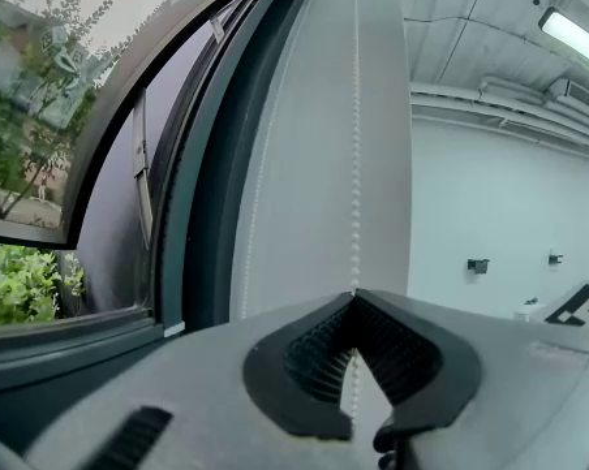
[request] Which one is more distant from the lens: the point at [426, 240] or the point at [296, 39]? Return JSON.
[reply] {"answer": "point at [426, 240]"}
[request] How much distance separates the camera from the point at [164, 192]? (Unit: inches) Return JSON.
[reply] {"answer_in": 8.5}
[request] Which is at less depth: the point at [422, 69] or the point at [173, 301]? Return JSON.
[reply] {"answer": "point at [173, 301]"}
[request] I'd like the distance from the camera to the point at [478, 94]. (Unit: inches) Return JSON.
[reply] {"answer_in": 34.2}
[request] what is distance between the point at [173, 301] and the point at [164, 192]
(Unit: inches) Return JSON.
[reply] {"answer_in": 5.0}
